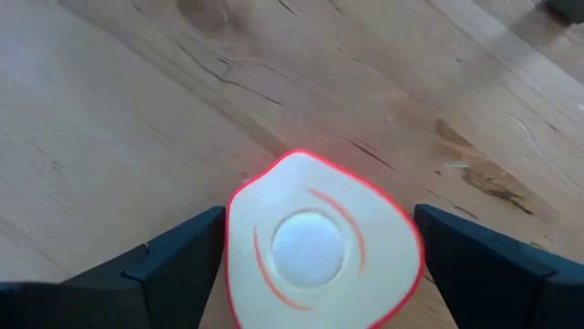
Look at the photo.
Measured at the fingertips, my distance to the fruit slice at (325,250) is 17 mm.
